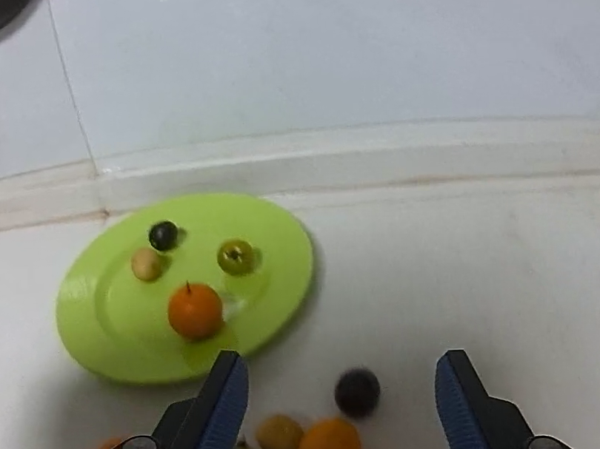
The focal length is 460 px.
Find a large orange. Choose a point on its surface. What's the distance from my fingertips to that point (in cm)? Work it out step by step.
Where the fingertips would meet: pixel (345, 362), depth ≈ 12.9 cm
Large orange: pixel (196, 308), depth ≈ 29.2 cm
Ahead = object depth − fingertip depth = 29.2 − 12.9 = 16.3 cm
Right of the fingertips ≈ -9.8 cm
Down from the fingertips ≈ 1.1 cm
Straight-line distance = √(ahead² + right² + down²) = √(16.3² + (-9.8)² + 1.1²) = 19.1 cm
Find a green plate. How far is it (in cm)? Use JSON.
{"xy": [110, 318], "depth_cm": 32.5}
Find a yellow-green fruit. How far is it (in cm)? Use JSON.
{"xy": [279, 435], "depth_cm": 23.1}
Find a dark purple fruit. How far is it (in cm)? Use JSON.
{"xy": [357, 392], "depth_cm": 24.9}
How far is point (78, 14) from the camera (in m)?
0.33
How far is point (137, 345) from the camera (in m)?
0.30
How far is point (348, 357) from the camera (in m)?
0.30
